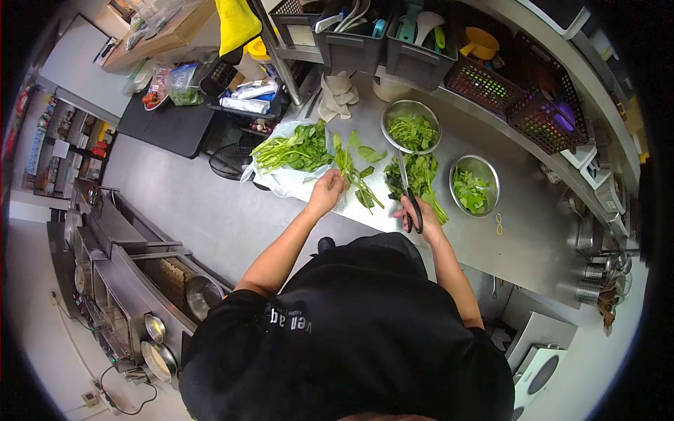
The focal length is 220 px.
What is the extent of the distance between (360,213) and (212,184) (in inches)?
59.02

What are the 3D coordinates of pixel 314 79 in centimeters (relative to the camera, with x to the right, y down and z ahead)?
(-4.5, -50.7, 69.7)

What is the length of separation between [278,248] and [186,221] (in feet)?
5.714

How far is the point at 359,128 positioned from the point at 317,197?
35.2 cm

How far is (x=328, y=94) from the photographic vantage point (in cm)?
64.4

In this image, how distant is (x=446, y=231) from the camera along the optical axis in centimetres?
59.0

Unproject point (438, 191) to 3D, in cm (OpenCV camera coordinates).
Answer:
(35.8, -7.0, 62.3)

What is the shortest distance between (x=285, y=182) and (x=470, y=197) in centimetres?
55.9

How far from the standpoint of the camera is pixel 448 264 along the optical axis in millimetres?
398

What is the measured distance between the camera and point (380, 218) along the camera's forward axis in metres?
0.630

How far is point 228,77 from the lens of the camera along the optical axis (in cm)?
76.6

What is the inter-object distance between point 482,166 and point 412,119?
291 mm

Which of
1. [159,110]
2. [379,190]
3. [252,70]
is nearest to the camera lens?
[379,190]

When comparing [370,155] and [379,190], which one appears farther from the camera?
[379,190]

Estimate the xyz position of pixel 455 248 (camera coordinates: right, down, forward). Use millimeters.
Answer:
(420, 114, 606)

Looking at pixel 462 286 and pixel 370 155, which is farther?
pixel 370 155

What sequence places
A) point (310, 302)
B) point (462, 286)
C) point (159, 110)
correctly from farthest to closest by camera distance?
1. point (159, 110)
2. point (462, 286)
3. point (310, 302)

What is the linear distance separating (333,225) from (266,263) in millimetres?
1057

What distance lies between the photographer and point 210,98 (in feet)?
2.422

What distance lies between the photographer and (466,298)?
1.173ft

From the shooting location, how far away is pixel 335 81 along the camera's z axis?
0.632 metres

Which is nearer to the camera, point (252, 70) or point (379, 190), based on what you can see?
point (379, 190)

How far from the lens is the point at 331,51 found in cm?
33.4
